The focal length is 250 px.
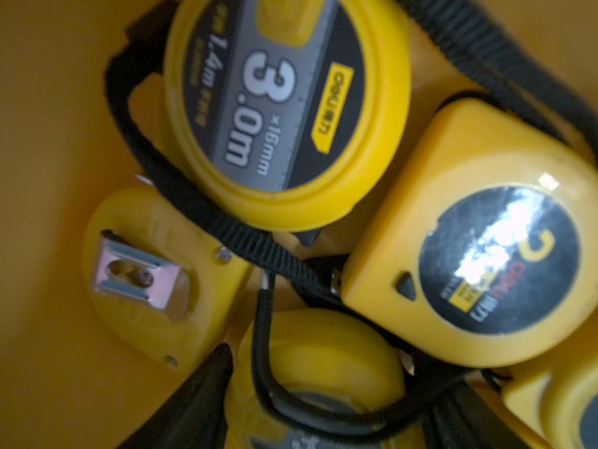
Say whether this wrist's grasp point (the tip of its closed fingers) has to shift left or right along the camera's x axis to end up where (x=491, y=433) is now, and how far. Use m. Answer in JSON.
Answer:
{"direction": "right", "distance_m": 0.036}

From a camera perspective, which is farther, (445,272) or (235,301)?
(235,301)

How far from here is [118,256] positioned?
8.0 centimetres

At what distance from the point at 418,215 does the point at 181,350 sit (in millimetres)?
85

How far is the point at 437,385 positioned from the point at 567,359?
3.6cm

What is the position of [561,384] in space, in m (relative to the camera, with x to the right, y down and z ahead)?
(0.072, 0.041, 0.063)

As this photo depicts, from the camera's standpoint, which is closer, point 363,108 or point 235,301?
point 363,108

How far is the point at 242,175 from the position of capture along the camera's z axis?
2.24 inches

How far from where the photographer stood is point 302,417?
0.212 ft

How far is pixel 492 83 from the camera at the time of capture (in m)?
0.054

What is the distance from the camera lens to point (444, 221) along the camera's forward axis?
0.181 ft

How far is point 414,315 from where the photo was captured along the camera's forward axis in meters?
0.062

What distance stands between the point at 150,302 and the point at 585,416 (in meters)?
0.127

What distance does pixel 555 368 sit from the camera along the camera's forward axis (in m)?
0.065

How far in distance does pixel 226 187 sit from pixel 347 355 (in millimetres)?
53

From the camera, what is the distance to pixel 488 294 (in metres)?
0.057

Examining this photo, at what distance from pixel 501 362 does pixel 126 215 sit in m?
0.111

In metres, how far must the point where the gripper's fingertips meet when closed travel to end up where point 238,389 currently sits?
0.033

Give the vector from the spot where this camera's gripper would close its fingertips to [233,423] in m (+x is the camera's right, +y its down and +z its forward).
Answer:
(-0.027, 0.006, -0.021)

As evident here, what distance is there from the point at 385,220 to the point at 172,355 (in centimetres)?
8.3

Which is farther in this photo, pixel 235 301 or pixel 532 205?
pixel 235 301

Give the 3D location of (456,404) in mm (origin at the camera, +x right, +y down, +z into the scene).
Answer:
(41, 44, 63)

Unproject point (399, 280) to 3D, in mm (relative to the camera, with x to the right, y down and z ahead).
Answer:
(25, 13, 61)

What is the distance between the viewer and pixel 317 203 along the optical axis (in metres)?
0.056
